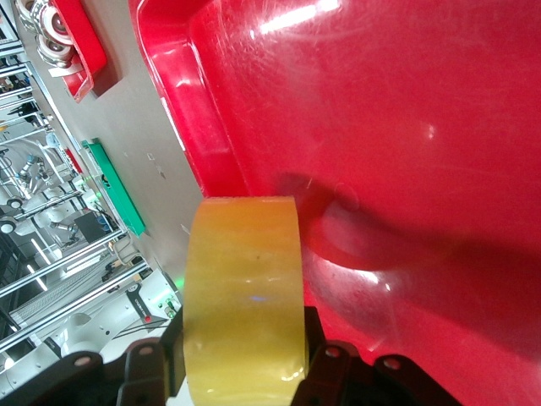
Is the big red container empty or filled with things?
The part of the red container that's in view looks empty.
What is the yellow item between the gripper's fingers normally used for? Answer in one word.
Sealing
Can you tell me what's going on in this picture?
A dark gripper holds a yellow roll of tape over a shiny red bin, with another red bin, a green object and metal framework in the background.
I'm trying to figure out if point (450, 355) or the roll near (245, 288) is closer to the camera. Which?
the roll near (245, 288)
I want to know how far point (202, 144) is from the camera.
0.243 metres
